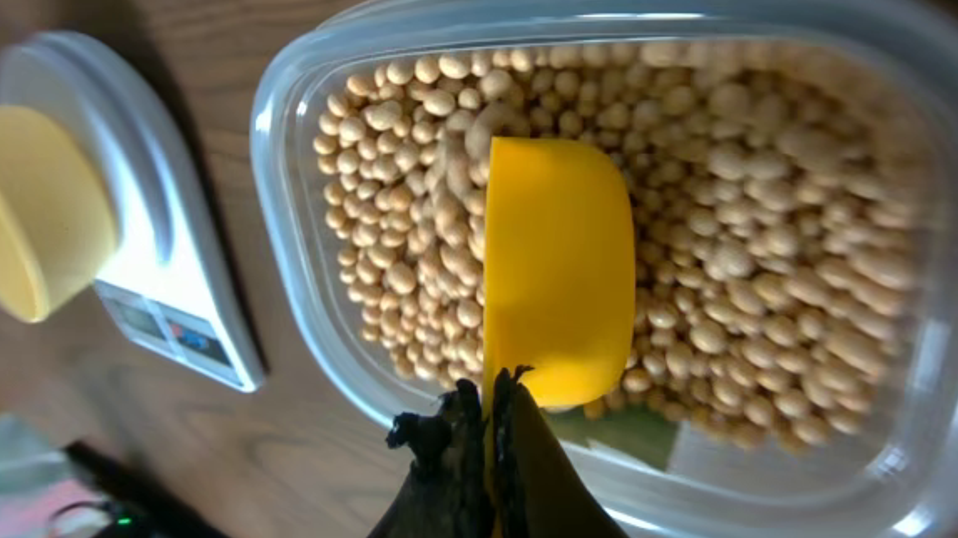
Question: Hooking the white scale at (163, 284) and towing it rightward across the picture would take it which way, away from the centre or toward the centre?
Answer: toward the centre

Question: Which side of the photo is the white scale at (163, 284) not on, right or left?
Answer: right

